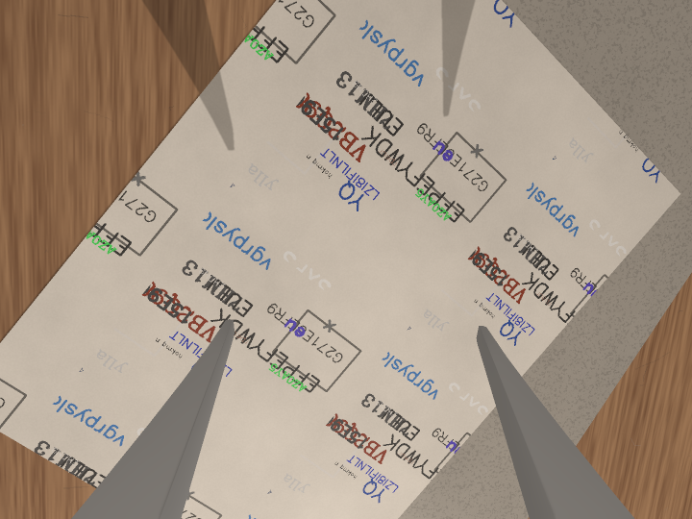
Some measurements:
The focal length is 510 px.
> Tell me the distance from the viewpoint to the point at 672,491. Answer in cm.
Approx. 30 cm.
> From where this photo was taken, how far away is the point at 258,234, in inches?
Approx. 9 in.
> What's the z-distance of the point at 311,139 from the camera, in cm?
Approx. 23 cm.
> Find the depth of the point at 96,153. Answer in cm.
Approx. 22 cm.
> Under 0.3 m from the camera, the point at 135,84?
Yep.
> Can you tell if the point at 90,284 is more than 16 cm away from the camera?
Yep.
